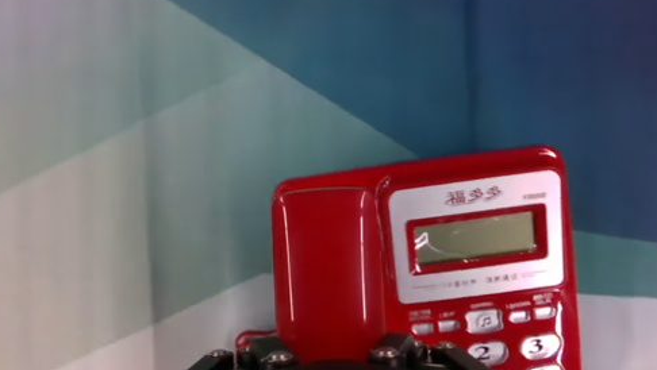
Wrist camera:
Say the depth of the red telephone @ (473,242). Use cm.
~33.8 centimeters
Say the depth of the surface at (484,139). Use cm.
~39.6 centimeters
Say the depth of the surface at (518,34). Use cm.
~39.6 centimeters
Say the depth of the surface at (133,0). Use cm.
~39.9 centimeters
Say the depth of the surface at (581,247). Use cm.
~39.4 centimeters
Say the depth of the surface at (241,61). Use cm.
~39.8 centimeters
